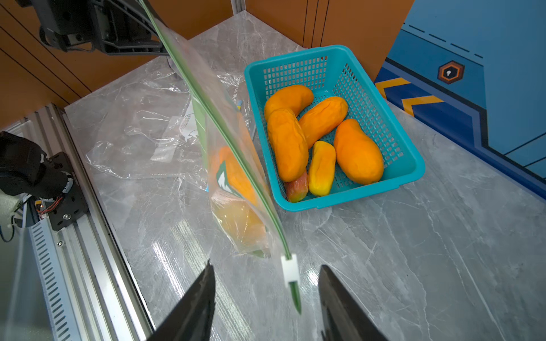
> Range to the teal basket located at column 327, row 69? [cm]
50 cm
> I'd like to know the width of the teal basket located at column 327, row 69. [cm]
26 cm
